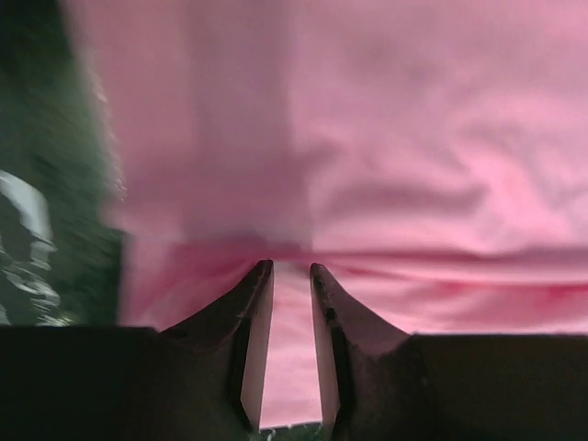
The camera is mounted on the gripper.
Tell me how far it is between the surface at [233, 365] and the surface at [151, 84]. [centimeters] approximately 8.8 cm
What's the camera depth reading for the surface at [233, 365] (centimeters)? approximately 7.0 cm
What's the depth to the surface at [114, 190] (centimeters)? approximately 12.8 cm
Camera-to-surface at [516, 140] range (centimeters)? approximately 15.1 cm
